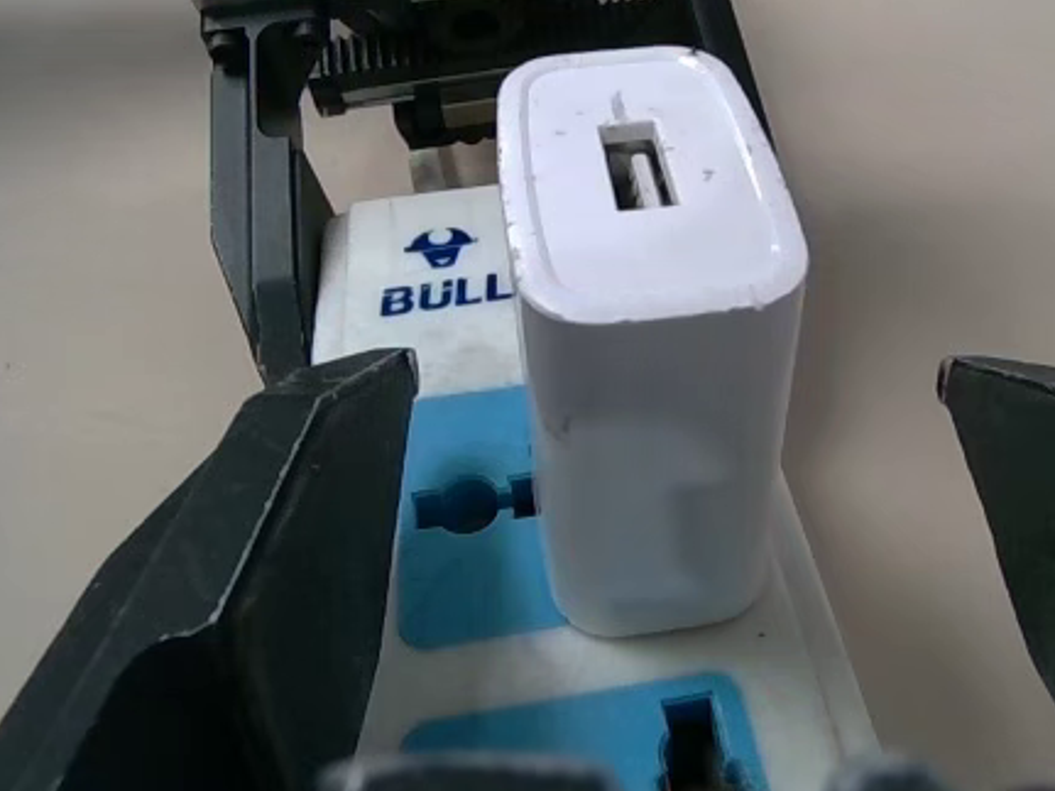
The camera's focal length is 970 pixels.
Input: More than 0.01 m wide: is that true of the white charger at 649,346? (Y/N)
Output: Y
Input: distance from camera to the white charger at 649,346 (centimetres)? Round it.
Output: 8 cm
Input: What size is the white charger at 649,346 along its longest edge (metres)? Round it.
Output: 0.06 m
